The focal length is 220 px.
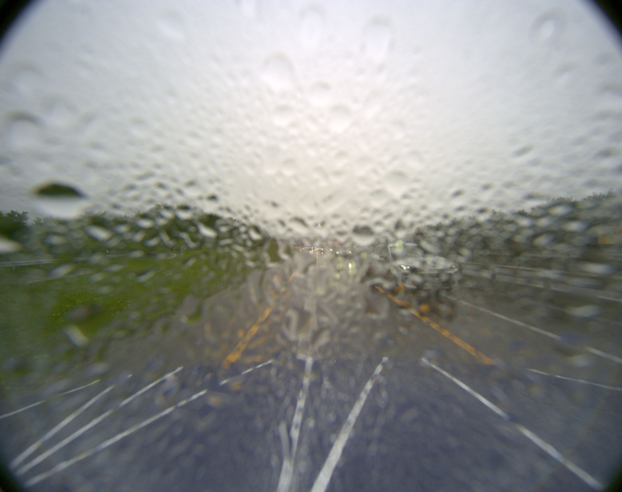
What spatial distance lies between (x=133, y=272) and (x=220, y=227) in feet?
197

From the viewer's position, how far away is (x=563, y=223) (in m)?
33.0

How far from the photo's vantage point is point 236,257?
1097 inches

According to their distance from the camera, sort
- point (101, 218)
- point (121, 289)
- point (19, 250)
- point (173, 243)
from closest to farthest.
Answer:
1. point (121, 289)
2. point (19, 250)
3. point (173, 243)
4. point (101, 218)

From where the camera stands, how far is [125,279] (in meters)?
10.7

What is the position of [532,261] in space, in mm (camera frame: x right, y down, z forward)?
(12846, 767, 12738)

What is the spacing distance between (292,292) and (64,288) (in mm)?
9328

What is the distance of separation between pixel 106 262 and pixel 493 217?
214ft

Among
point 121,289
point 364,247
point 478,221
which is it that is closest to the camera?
point 121,289

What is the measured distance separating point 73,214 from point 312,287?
276ft

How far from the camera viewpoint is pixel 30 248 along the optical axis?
1956 cm

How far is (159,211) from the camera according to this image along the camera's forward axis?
61.8 metres

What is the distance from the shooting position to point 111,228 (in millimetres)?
67239

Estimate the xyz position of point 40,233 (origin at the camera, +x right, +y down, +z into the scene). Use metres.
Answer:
(-26.53, -1.44, 21.36)

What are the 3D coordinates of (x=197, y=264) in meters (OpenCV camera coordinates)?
(-10.43, 1.42, 19.78)

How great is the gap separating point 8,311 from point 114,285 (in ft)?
12.4

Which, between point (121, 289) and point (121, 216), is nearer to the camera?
point (121, 289)

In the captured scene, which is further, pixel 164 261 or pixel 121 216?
pixel 121 216

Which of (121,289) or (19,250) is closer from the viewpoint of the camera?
(121,289)

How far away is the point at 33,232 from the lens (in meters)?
20.7

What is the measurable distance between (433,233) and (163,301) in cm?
7160

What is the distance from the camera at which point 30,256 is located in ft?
63.4

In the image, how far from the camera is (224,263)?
67.4ft
